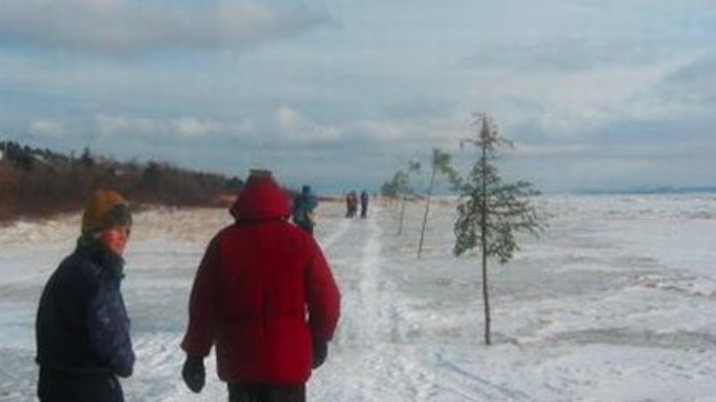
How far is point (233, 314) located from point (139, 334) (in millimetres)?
9727

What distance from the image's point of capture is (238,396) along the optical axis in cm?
573

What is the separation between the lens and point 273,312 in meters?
5.58

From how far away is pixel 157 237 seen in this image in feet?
140

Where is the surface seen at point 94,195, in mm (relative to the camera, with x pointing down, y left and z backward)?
(-26, 1388, -5590)

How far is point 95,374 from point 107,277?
1.64 feet

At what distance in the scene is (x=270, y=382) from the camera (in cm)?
562

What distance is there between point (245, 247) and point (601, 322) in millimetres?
11424

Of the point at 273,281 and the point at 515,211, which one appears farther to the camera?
the point at 515,211

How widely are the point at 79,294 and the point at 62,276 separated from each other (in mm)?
156

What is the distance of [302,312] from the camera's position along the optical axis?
565cm

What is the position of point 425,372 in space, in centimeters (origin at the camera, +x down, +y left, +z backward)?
(188, -74, -1180)

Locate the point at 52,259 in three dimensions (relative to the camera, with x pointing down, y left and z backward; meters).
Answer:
(1.73, 9.06, -31.51)

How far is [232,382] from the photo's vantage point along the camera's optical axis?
570 centimetres

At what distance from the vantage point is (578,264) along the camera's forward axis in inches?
1118

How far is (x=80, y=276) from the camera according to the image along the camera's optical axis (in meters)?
5.32

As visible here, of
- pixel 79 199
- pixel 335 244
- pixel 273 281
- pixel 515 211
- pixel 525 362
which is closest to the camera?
pixel 273 281

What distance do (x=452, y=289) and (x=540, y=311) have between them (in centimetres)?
383

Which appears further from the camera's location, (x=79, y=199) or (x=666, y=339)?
(x=79, y=199)

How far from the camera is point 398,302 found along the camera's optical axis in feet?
61.5

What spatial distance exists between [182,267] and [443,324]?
42.4 feet

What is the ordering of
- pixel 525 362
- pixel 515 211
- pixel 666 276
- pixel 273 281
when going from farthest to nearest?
pixel 666 276 > pixel 515 211 > pixel 525 362 > pixel 273 281

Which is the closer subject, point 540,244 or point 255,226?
point 255,226
